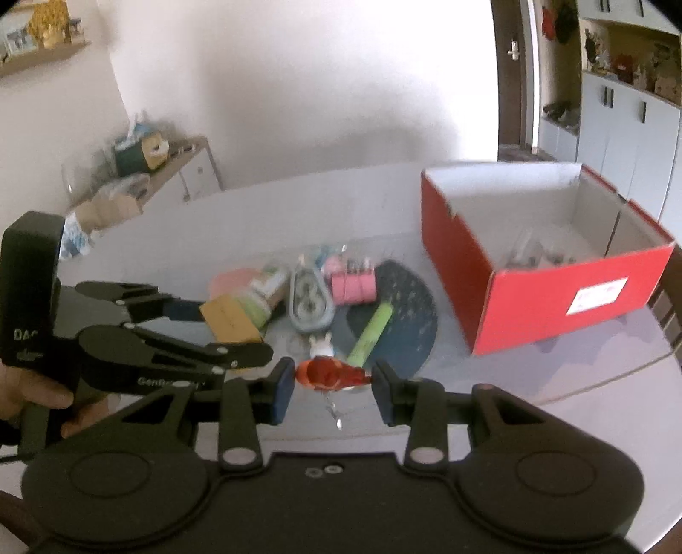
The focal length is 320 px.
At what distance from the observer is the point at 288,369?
0.383 ft

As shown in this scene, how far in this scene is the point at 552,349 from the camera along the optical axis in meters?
0.27

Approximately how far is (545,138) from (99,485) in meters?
3.30

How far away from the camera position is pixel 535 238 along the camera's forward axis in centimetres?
39.2

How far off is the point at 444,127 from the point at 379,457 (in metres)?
1.40

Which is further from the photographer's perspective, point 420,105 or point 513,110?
point 513,110

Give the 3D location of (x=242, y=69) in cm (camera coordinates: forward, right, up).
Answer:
(98.6, -36.1, 87.4)

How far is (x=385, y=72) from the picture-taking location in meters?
1.01

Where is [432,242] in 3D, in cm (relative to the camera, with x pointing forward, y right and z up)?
(37.8, 12.2, 6.1)

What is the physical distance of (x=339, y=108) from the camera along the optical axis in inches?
44.09

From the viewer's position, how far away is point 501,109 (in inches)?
91.52

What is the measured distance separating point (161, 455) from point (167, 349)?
0.15m

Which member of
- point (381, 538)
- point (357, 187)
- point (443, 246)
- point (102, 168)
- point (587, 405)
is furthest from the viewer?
point (102, 168)

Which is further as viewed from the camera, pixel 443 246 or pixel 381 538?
pixel 443 246

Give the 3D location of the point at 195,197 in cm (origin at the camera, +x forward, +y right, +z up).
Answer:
(108.2, -52.8, 35.5)

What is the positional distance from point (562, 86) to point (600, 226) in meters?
2.95

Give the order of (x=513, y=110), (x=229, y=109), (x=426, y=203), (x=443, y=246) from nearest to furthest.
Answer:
(x=443, y=246) → (x=426, y=203) → (x=229, y=109) → (x=513, y=110)

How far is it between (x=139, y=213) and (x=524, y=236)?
906 mm

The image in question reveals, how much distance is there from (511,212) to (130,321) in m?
0.47

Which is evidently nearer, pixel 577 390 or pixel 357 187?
pixel 577 390

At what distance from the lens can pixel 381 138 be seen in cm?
120.8

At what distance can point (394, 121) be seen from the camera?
45.45 inches

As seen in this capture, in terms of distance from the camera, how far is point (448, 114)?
1.12 m
